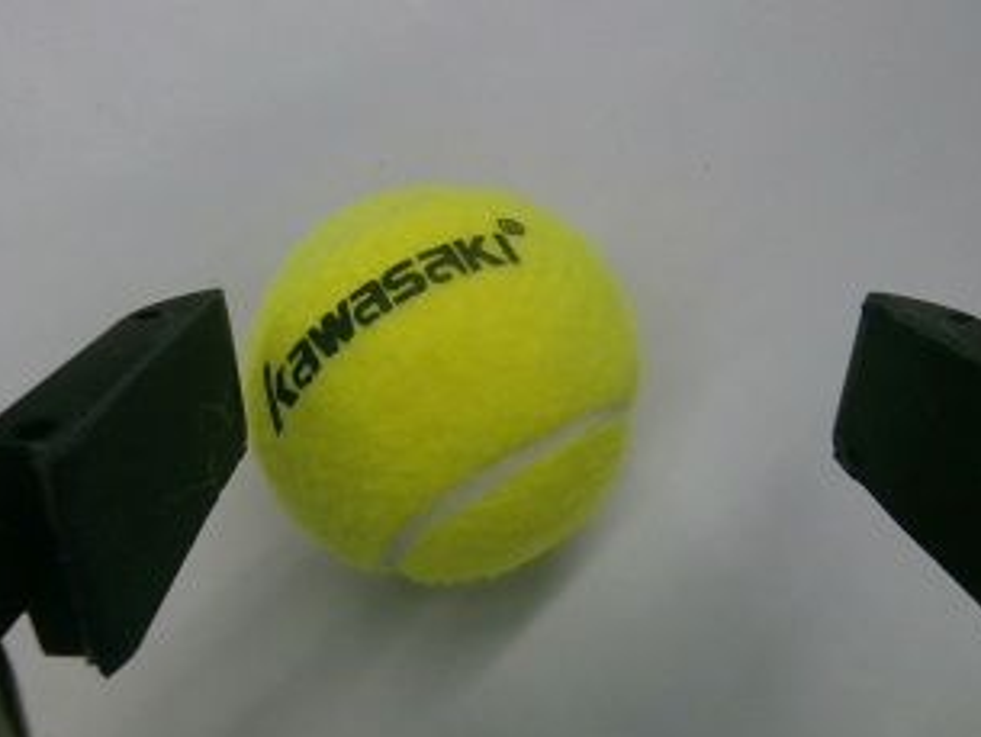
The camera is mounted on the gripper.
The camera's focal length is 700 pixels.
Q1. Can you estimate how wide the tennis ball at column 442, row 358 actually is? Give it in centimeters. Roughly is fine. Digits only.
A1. 6

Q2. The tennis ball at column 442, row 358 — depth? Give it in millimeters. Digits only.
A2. 91

